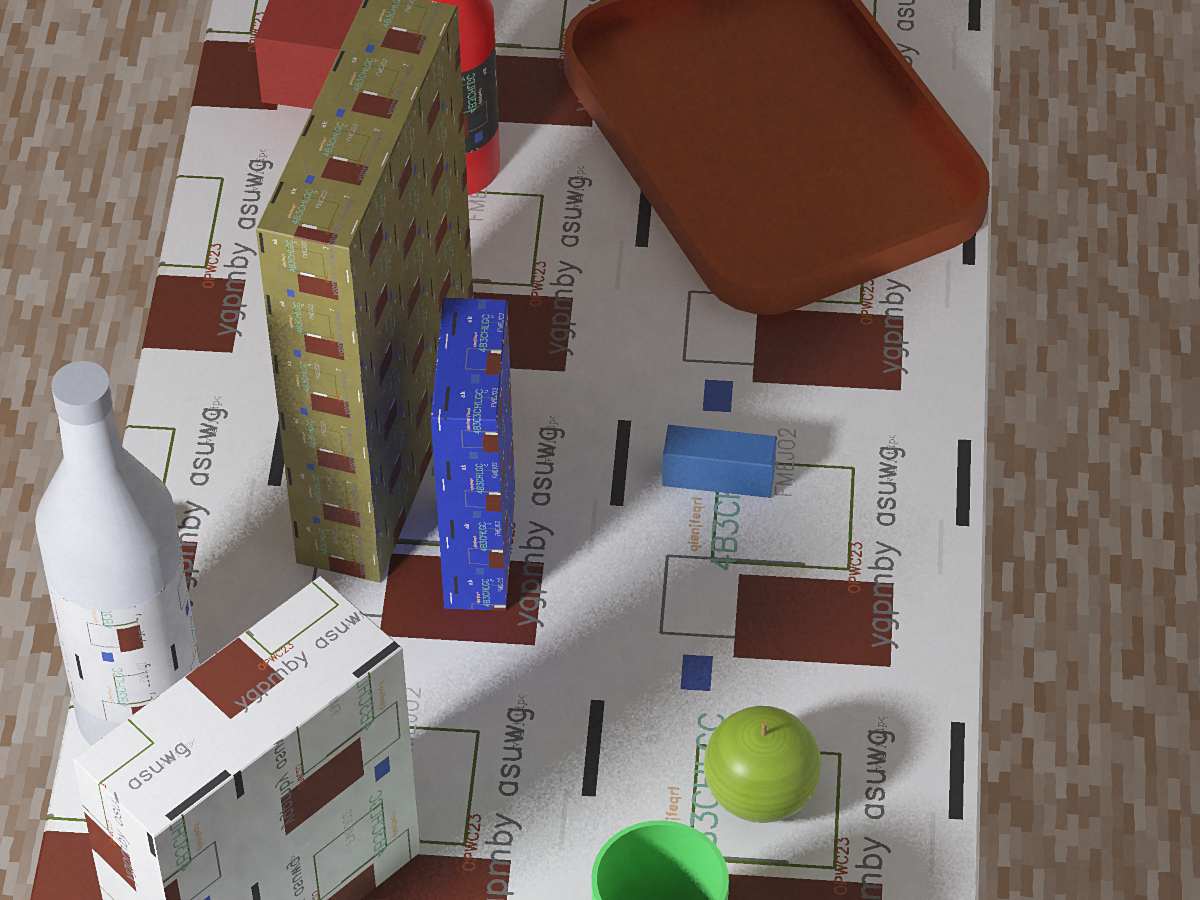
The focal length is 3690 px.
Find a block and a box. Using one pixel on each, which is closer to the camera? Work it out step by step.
Block: at (719, 461), depth ~ 223.5 cm
Box: at (262, 768), depth ~ 191.0 cm
Depths: 191.0 < 223.5
Closer to the camera: box
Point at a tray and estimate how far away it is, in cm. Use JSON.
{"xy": [777, 141], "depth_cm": 243.7}
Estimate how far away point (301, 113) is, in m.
2.460
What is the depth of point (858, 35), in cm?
249.7
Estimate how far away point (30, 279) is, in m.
3.478
